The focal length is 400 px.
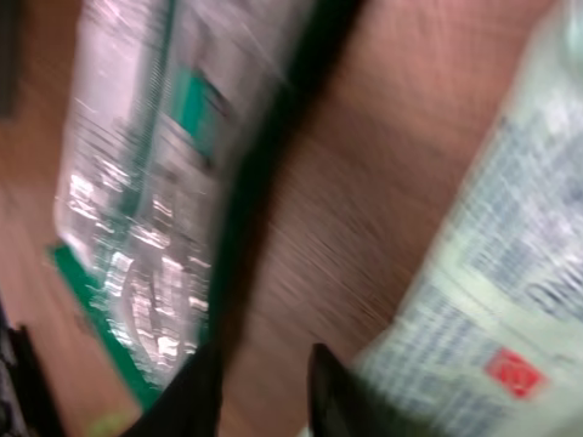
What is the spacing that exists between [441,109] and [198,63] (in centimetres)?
7.8

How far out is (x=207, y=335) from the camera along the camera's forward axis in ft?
0.473

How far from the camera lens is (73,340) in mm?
287

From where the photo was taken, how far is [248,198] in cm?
13.0

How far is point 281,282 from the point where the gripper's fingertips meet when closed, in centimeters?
3.8

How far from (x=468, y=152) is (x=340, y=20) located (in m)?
0.049

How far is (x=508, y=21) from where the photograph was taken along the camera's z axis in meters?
0.080

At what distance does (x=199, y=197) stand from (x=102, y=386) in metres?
0.199

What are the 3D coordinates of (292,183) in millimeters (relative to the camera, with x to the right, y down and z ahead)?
(0, -11, 122)

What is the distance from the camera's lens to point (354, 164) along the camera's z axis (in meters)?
0.107

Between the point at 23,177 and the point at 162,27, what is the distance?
0.290 m

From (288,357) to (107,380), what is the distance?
0.576ft

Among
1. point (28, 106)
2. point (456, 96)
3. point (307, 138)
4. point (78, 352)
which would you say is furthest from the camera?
point (28, 106)

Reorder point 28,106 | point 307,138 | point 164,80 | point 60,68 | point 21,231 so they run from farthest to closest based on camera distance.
point 21,231, point 28,106, point 60,68, point 164,80, point 307,138

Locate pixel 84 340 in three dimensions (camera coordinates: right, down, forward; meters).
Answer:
(-0.148, 0.087, 0.270)

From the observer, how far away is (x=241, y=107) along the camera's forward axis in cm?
11.0

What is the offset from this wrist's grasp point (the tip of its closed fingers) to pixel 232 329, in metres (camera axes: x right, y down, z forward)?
(-0.016, 0.008, 0.055)

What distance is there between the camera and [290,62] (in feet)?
0.343

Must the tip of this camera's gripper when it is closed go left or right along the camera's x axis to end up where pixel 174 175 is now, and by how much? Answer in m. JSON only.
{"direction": "left", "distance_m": 0.037}

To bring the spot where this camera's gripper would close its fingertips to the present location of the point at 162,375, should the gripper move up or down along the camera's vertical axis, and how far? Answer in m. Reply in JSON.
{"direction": "down", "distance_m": 0.033}

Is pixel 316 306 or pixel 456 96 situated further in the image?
pixel 316 306

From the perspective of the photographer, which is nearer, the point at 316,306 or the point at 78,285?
the point at 316,306

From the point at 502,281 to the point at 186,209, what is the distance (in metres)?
0.091

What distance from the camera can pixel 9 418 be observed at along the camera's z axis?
0.345 m

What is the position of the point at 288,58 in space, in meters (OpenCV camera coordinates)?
(-0.001, -0.042, 0.104)

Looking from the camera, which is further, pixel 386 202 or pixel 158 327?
pixel 158 327

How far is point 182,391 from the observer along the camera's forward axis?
0.067 meters
